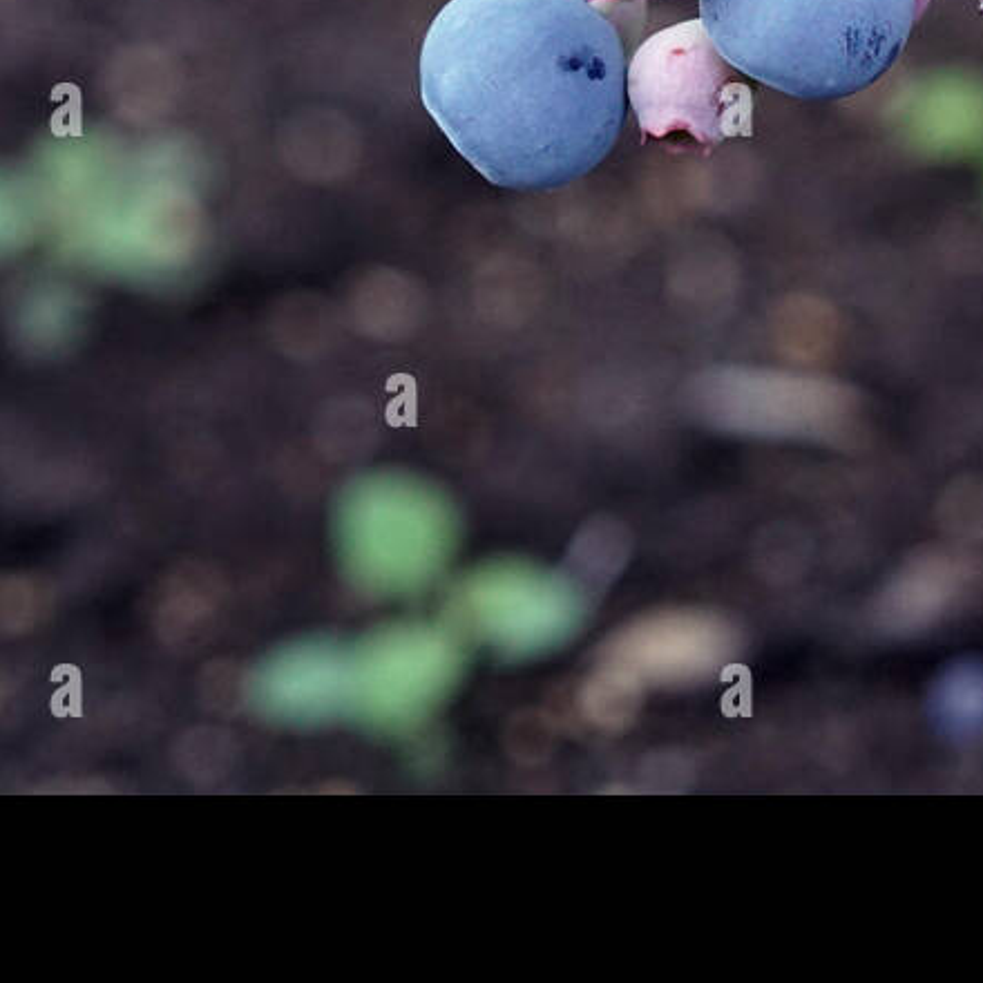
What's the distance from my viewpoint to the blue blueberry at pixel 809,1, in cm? 25.3 cm
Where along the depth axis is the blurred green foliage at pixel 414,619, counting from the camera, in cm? 51.3 cm
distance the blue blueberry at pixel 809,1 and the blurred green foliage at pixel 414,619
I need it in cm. 28.1 cm
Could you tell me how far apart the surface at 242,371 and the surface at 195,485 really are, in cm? 2.6 cm
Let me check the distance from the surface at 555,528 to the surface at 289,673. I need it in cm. 4.5 cm
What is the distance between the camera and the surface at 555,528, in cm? 53.4 cm
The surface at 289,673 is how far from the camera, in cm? 50.2 cm
